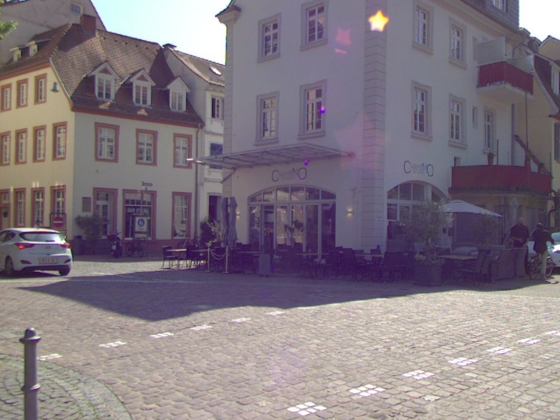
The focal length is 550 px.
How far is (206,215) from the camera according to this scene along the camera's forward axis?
33.9m

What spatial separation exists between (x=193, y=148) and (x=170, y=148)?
1.63 m

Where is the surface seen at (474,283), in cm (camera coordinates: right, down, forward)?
(546, 197, 1524)

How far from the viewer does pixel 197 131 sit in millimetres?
33829

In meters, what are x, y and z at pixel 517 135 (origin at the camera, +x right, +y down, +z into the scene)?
(11.62, -3.49, 26.57)

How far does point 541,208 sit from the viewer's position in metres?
24.5

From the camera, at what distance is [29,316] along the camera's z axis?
28.3ft

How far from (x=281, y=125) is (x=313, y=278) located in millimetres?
8134

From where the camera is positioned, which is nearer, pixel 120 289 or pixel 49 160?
pixel 120 289

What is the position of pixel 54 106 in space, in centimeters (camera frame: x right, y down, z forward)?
(-1244, -550, 3027)

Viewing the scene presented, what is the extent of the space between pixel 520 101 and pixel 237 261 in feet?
55.1

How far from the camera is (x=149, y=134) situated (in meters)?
32.5

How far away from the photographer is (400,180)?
1994cm

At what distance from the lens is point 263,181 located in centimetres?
2311

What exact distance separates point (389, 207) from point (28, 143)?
857 inches

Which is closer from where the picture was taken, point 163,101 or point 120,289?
point 120,289

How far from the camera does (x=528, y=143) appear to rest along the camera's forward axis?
26561 mm

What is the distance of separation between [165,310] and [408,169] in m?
13.2

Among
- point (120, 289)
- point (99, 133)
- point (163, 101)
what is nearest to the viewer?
point (120, 289)

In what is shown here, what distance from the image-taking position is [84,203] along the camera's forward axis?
96.7 ft

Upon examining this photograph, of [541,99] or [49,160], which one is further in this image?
[49,160]

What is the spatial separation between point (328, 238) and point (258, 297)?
11978mm

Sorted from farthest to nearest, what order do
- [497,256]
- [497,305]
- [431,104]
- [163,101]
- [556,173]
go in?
[163,101] > [556,173] > [431,104] > [497,256] > [497,305]
